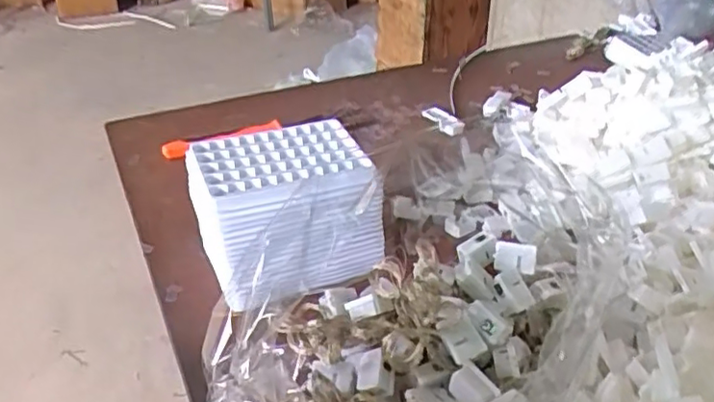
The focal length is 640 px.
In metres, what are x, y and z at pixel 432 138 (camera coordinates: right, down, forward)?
(0.086, -0.072, 0.727)

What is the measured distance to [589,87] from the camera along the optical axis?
2.116ft

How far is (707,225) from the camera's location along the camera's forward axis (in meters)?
0.447

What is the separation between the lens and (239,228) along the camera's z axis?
0.445 m

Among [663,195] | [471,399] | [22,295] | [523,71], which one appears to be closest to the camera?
[471,399]

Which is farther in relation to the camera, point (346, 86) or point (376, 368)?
point (346, 86)

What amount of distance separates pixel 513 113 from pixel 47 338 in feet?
3.945

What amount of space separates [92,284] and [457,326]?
4.577ft

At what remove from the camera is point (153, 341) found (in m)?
1.425

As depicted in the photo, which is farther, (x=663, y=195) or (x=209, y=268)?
(x=209, y=268)

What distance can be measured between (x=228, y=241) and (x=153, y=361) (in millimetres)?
1059

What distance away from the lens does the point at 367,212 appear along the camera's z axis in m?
0.468

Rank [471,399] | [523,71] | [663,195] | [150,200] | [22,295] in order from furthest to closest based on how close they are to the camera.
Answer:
[22,295]
[523,71]
[150,200]
[663,195]
[471,399]

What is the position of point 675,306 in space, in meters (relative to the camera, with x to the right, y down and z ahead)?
(0.193, 0.064, 0.387)

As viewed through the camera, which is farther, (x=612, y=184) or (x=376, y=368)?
(x=612, y=184)

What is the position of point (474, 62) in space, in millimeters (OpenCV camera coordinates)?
(168, -198, 908)

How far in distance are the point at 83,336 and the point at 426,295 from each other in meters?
1.278

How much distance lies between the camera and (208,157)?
1.582ft

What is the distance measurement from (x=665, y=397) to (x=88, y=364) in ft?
4.371

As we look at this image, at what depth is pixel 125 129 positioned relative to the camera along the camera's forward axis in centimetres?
74.8

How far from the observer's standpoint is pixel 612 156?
0.543 m

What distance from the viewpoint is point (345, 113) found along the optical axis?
2.471ft

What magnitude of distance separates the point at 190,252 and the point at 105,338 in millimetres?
1014
